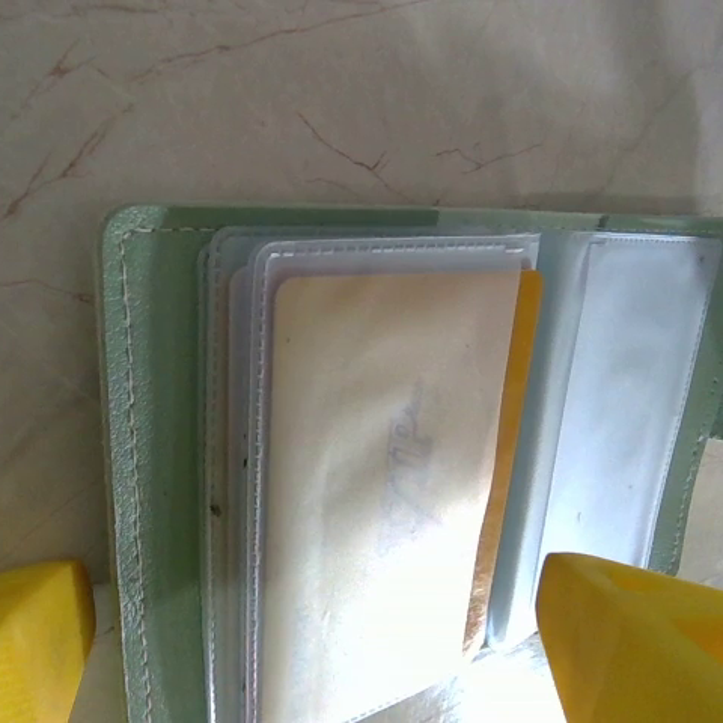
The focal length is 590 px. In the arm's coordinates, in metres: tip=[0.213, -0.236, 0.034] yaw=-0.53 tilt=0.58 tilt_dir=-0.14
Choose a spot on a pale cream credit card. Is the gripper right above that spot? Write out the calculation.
Pale cream credit card: pixel (384, 452)
Where the gripper would land: (297, 572)
Offset right in the image ~ 0.016 m
Offset up in the image ~ 0.018 m
Image right, in the arm's axes = (cos(yaw), sin(yaw)) = (cos(-0.53), sin(-0.53)) = (0.863, -0.506)
Image up, in the arm's axes = (-sin(yaw), cos(yaw)) = (0.506, 0.863)
Move = offset right * image right + offset up * image up = 0.016 * (0.863, -0.506) + 0.018 * (0.506, 0.863) = (0.023, 0.007) m
New position = tip + move = (0.213, -0.236) + (0.023, 0.007) = (0.236, -0.229) m
Distance to move = sqrt(0.023**2 + 0.007**2) = 0.024 m
Lined up (within 0.02 m)? 0.024 >= 0.02, so no
